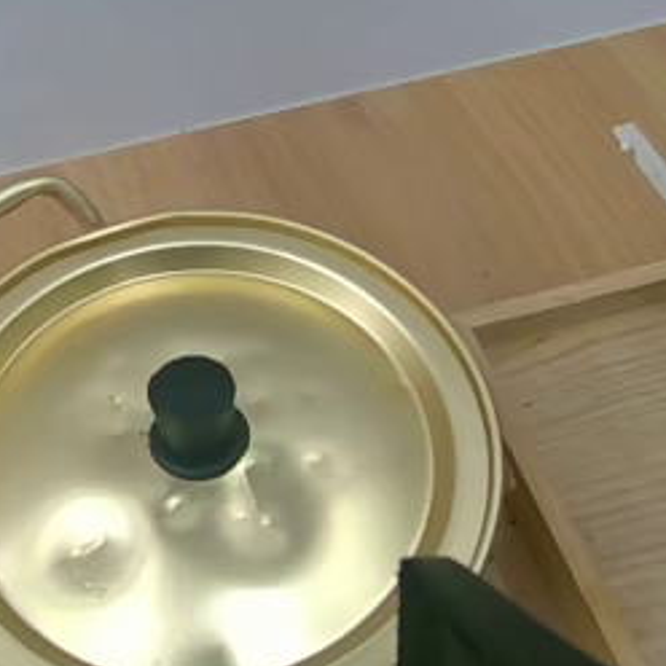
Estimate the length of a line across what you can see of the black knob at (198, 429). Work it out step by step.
True size ~ 3.5 cm
Edge pixels: (198, 355), (198, 482)
Size in pixels = 482 - 355 = 127 px
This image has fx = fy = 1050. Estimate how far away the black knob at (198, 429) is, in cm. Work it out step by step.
Depth = focal length * true size / size in pixels = 1050 * 3.5 / 127 = 28.9 cm
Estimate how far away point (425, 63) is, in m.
0.49
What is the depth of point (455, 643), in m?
0.09
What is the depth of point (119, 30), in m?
0.43
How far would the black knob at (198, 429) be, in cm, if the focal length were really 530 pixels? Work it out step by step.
Depth = focal length * true size / size in pixels = 530 * 3.5 / 127 = 14.6 cm
